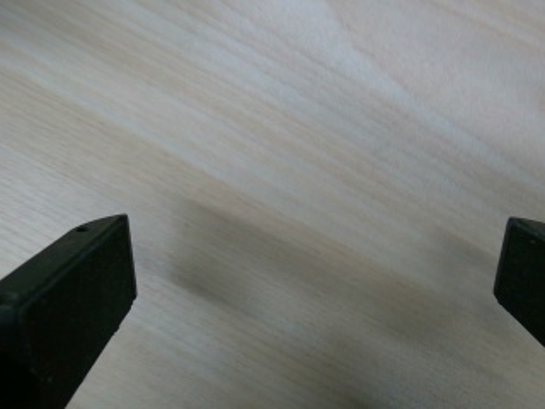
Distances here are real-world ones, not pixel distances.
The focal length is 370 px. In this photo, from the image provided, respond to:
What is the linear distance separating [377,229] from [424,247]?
0.051 ft

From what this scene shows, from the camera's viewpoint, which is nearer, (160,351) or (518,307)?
(518,307)

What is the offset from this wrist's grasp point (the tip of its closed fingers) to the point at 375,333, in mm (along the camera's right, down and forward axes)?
(20, 33, 0)

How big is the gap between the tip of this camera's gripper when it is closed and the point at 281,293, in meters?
0.023

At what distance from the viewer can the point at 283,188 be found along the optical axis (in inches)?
4.42

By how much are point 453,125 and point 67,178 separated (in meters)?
0.119

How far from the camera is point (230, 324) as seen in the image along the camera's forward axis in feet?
0.376

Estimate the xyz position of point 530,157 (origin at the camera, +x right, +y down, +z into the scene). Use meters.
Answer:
(0.077, -0.014, 0.108)

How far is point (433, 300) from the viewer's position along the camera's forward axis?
111mm

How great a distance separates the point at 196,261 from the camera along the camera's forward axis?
0.114m

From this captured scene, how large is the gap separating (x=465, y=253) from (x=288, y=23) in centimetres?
8.7

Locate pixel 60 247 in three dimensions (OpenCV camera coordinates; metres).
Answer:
(-0.039, 0.008, 0.069)

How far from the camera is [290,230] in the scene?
113mm

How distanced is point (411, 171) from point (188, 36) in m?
0.079

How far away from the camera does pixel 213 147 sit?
0.113m

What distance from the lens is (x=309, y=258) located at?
112 millimetres

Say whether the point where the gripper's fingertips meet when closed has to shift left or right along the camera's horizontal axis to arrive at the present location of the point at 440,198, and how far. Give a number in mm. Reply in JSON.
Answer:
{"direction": "right", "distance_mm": 39}

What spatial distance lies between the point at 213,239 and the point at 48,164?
0.186ft

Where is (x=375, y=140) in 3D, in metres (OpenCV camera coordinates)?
(0.031, -0.019, 0.110)

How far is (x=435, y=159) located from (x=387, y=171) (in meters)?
0.015

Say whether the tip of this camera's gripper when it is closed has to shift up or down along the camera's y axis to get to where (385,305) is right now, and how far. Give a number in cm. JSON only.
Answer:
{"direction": "down", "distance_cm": 2.4}

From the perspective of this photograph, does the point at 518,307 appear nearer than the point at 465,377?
Yes

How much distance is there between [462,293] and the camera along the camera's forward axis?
11.0 cm

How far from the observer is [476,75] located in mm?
108

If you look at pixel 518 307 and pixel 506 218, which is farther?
pixel 506 218
